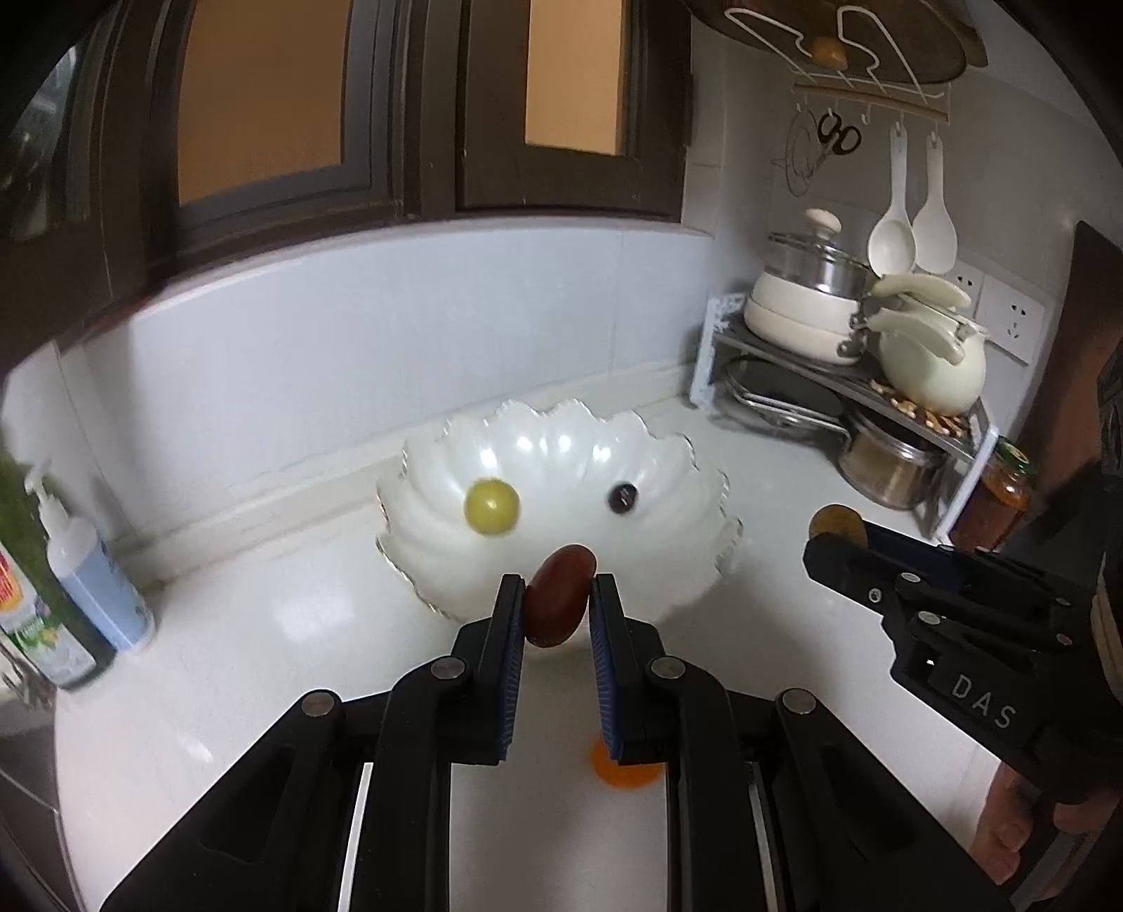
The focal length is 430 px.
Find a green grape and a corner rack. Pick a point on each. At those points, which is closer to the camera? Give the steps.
Green grape: at (492, 507), depth ≈ 35.1 cm
Corner rack: at (842, 379), depth ≈ 41.9 cm
Compare the depths: 35.1 < 41.9
Answer: green grape
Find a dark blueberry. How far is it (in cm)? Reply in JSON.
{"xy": [622, 497], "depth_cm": 39.1}
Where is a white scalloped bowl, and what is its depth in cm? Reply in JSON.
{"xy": [562, 450], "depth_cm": 43.9}
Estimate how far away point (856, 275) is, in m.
0.386
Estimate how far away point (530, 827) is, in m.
0.188
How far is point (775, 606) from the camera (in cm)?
32.3
